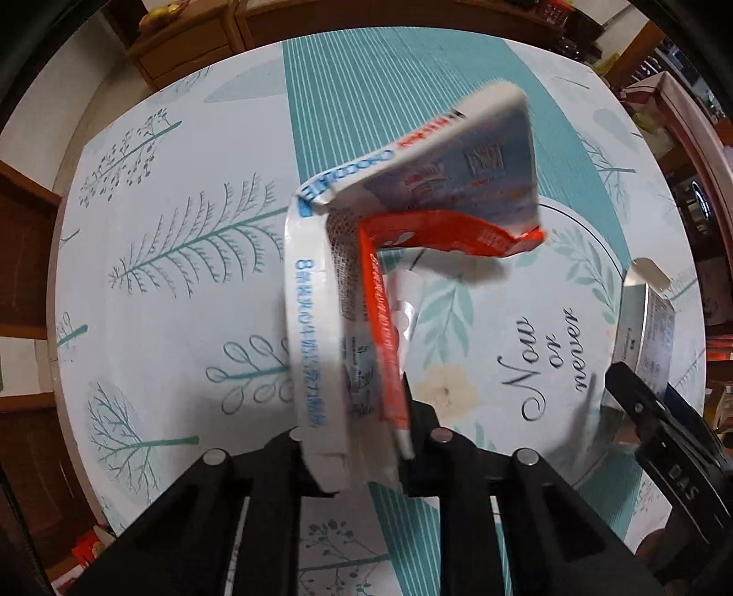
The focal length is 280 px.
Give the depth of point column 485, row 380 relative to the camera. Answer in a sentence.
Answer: Looking through the camera, point column 485, row 380 is about 11.0 centimetres away.
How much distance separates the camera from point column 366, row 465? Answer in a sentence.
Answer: The z-distance from the camera to point column 366, row 465 is 8.0 centimetres.
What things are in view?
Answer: Folded packaging, a silvery box, a covered table, black grippers, wooden furniture
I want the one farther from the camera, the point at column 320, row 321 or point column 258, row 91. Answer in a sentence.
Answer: Ranking the point at column 320, row 321 and point column 258, row 91 by depth, the farther comes out as point column 258, row 91.
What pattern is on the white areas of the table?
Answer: They are printed with green leafy branches and plants.
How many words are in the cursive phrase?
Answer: Three
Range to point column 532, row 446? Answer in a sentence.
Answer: In camera coordinates, point column 532, row 446 has a depth of 10.6 centimetres.
